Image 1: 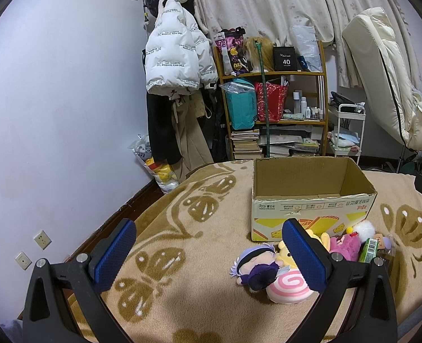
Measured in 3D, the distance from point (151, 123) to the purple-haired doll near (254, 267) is 101.9 cm.
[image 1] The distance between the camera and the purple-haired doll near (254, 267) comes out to 21.9 cm.
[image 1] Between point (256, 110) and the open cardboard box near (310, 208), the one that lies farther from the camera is point (256, 110).
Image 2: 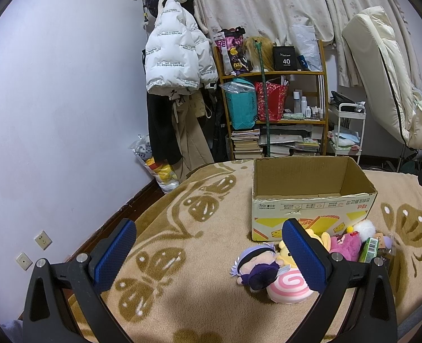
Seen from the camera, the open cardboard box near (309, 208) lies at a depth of 24.3 cm.
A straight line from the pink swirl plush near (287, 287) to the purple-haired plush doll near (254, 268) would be 5.8 cm long.
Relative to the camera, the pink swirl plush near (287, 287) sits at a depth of 17.9 cm.
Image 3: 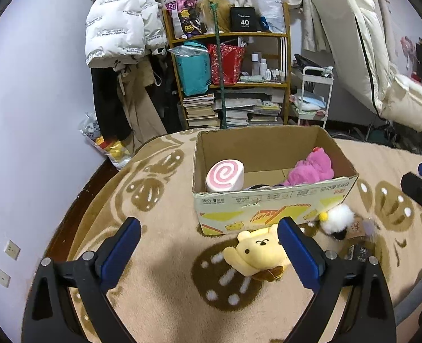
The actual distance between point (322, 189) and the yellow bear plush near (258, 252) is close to 12.0 cm.
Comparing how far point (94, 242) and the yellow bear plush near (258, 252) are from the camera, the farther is point (94, 242).
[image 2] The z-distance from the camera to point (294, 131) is 108.7 cm.
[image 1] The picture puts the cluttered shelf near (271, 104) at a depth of 99.0 cm.
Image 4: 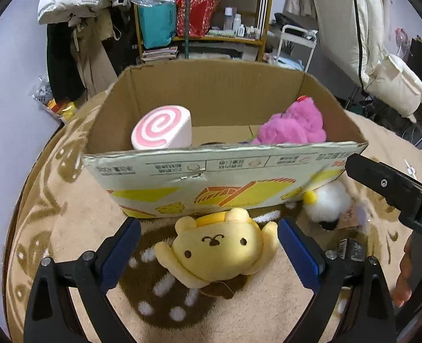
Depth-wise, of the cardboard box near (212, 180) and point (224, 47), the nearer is the cardboard box near (212, 180).
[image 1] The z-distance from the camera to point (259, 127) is 112.1 cm.
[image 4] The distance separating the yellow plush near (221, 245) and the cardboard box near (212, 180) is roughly 5.6 cm.
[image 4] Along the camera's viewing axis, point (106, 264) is 6.0 cm out.
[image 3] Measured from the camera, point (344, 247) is 21.5 cm away.
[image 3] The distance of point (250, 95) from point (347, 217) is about 100.6 cm.
